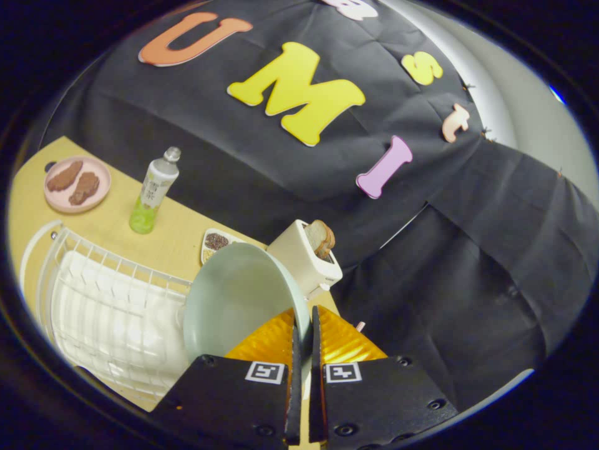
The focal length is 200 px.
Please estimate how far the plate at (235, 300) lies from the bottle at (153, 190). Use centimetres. The straight-line distance between the plate at (235, 300) and the bottle at (153, 190) is 28.2 centimeters.
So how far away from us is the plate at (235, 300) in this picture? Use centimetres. The photo places the plate at (235, 300) at a depth of 20.8 centimeters.
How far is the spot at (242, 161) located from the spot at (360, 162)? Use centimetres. The estimated distance from the spot at (360, 162) to the spot at (242, 161) is 41.5 centimeters.
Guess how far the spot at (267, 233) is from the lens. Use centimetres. The spot at (267, 233) sits 77.0 centimeters from the camera.
